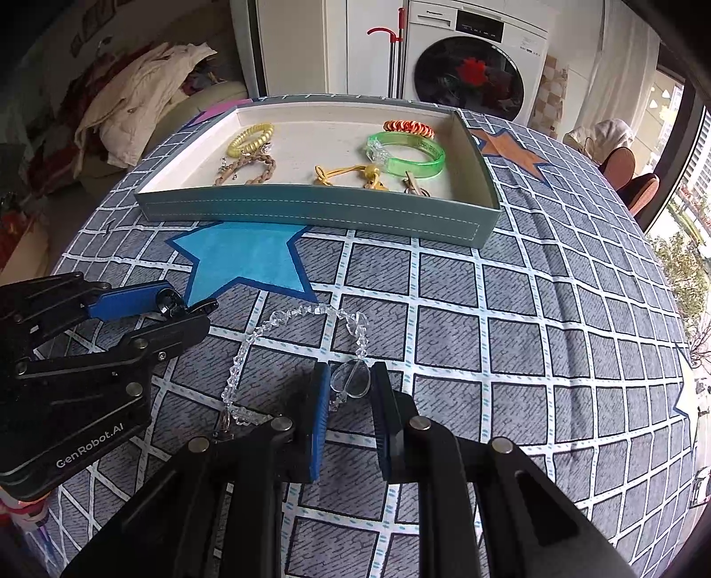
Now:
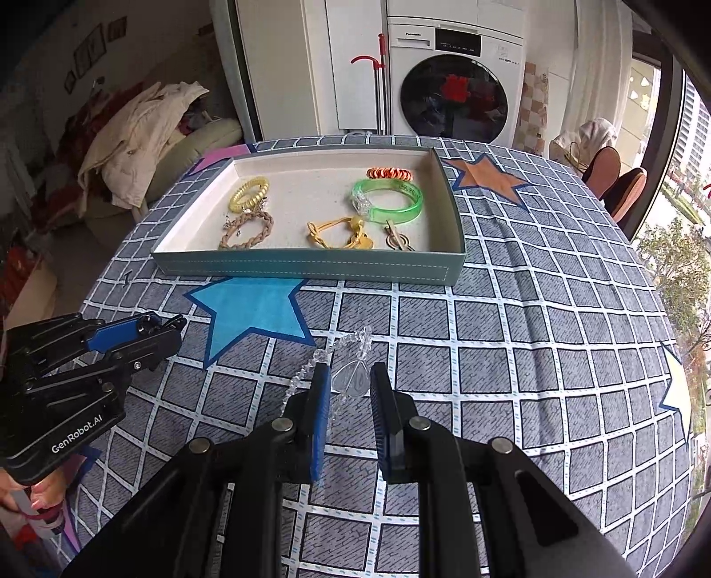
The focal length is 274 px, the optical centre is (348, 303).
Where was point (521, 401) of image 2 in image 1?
[555, 387]
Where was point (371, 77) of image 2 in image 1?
[387, 51]
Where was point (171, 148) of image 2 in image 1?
[173, 107]
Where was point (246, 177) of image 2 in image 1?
[249, 125]
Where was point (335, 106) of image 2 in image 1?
[346, 77]
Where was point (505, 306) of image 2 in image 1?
[535, 278]
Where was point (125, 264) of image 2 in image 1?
[108, 213]
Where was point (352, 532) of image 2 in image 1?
[353, 542]
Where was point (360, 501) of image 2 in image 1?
[366, 504]
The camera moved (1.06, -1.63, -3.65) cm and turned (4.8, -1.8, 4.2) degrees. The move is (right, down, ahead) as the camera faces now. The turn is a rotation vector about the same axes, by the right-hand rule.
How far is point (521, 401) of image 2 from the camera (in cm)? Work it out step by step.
Match in image 1: (555, 387)
Lens distortion: too large to triangulate
Depth by eye ≈ 14.8 cm
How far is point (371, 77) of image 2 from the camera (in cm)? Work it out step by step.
Match in image 1: (387, 51)
Lens distortion: too large to triangulate
Depth by eye ≈ 92.2 cm
